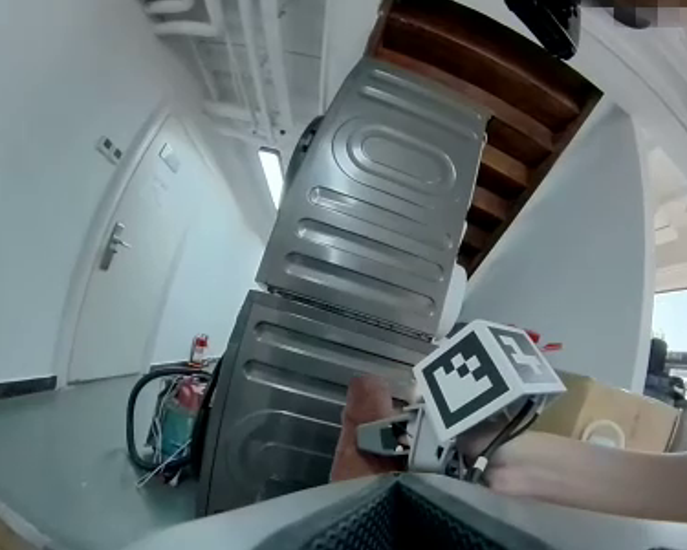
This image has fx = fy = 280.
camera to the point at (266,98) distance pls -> About 199.8 cm.
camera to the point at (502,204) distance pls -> About 175.4 cm.
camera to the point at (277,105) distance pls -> About 206.3 cm.
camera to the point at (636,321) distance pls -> About 69.8 cm.
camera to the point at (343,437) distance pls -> About 27.3 cm.
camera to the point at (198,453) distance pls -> About 60.2 cm.
